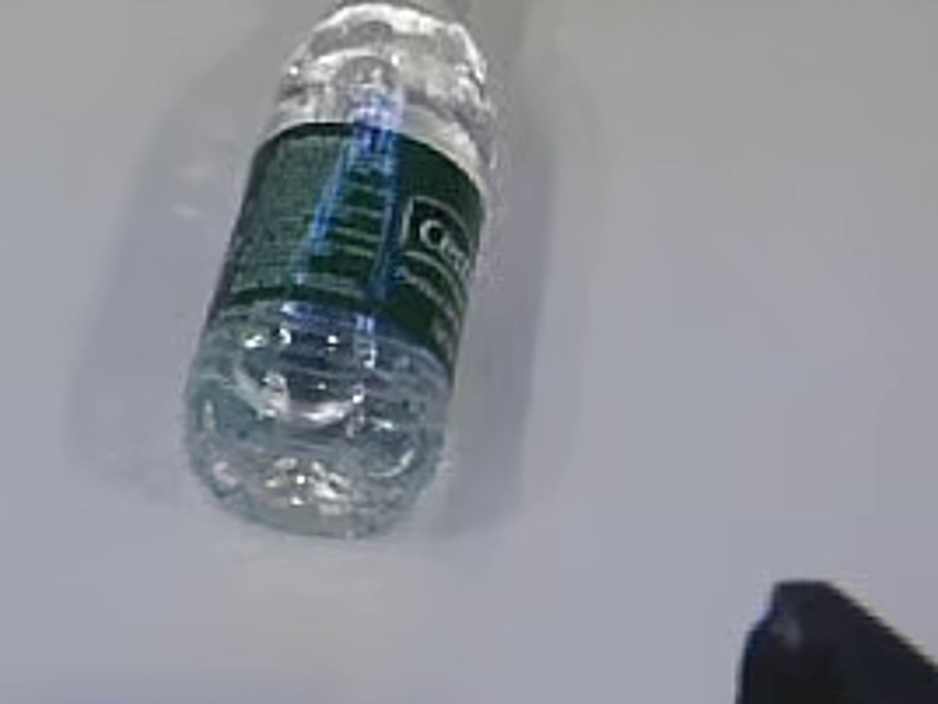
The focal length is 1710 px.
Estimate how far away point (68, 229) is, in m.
0.474
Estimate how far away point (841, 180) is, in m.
0.460
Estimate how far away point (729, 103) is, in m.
0.479
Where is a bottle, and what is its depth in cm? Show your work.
Location: (337, 313)
Opposite edges: (247, 199), (478, 242)
Apparent span = sqrt((478 - 247)^2 + (242 - 199)^2) = 235 px
Physical span ≈ 5.6 cm
Depth = focal length * physical span / apparent span = 1710 * 5.6 / 235 = 40.7 cm
